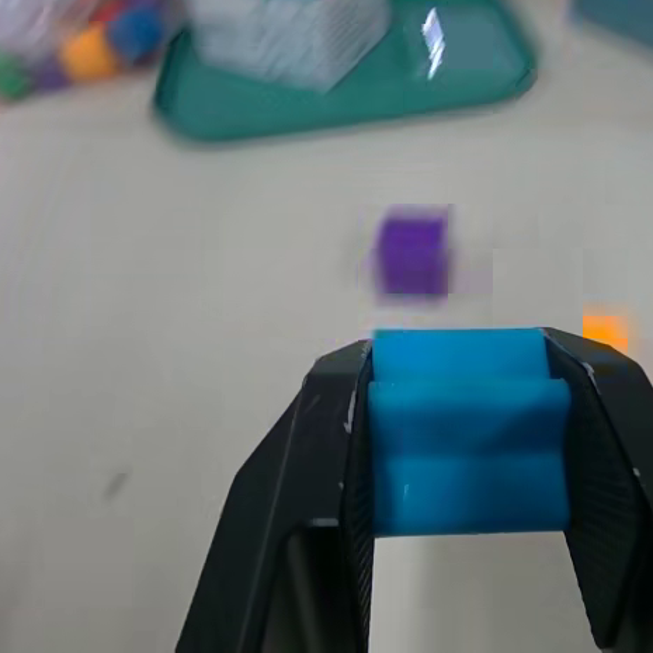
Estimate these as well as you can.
the orange-yellow block at (89,59) depth estimate ... 419 mm
the orange-yellow block at (89,59) grasp width ... 41 mm
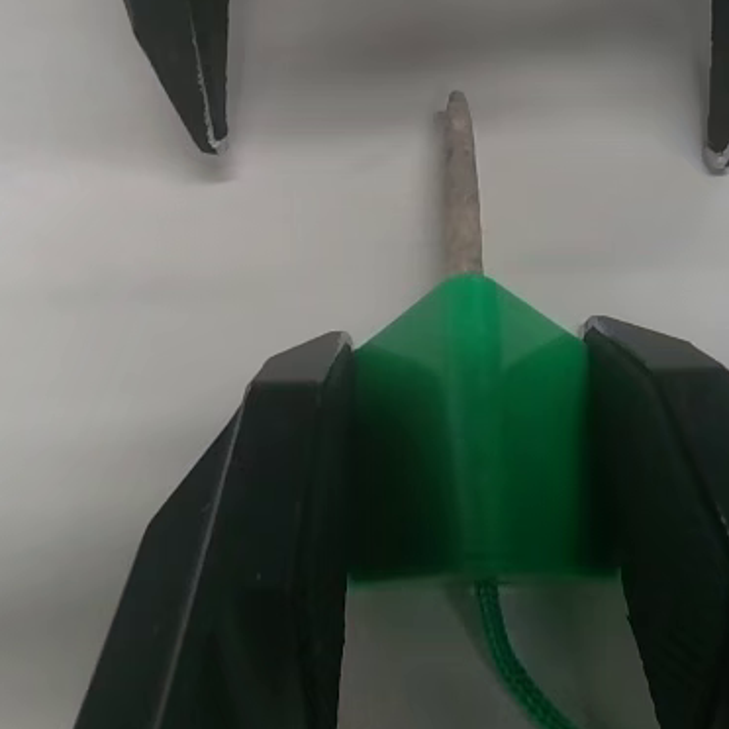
the green block depth estimate ... 76 mm
the green block grasp width ... 25 mm
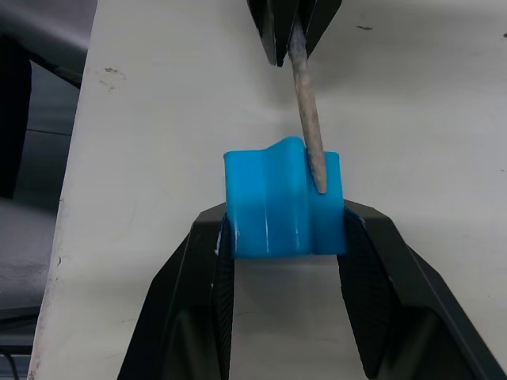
the bright blue block depth estimate ... 79 mm
the bright blue block grasp width ... 32 mm
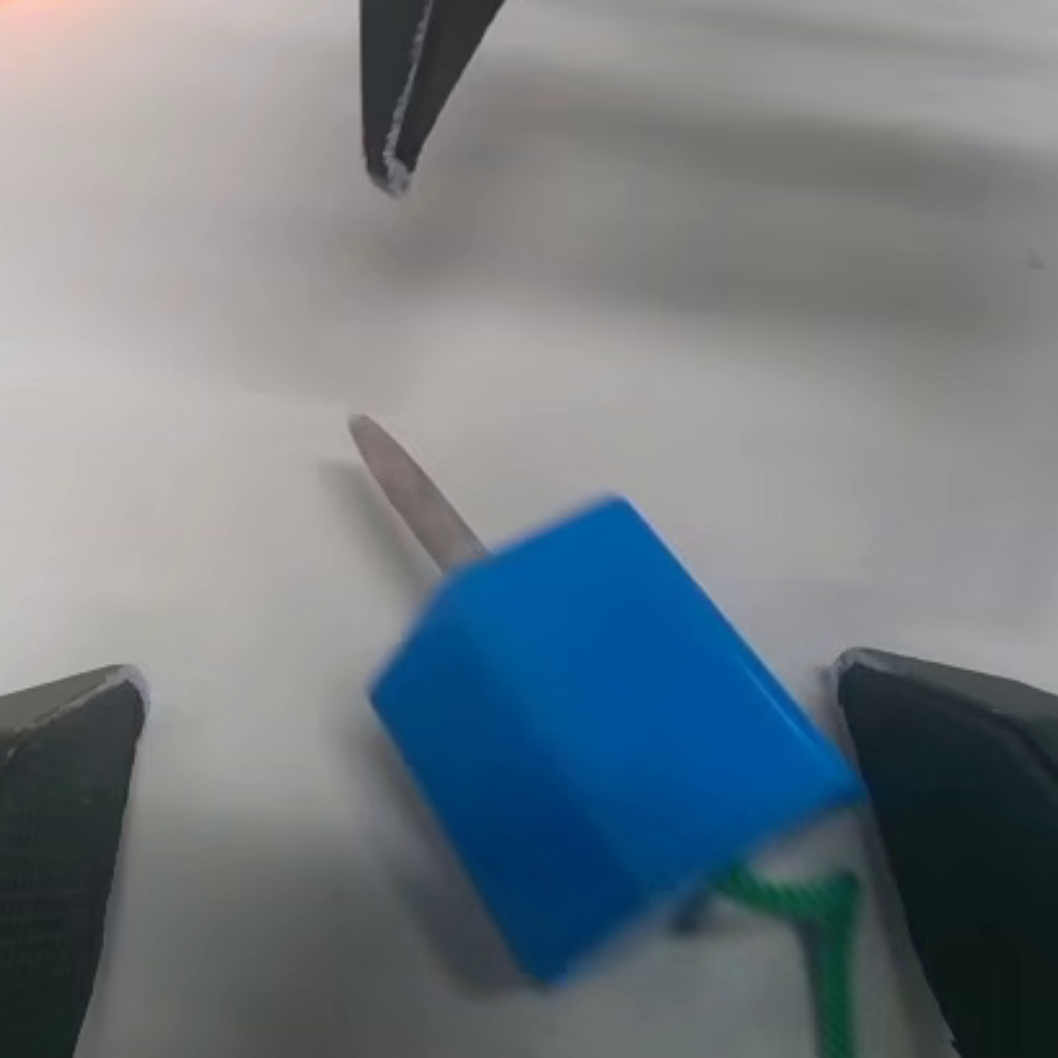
the blue block at (598,741) depth estimate ... 79 mm
the blue block at (598,741) grasp width ... 29 mm
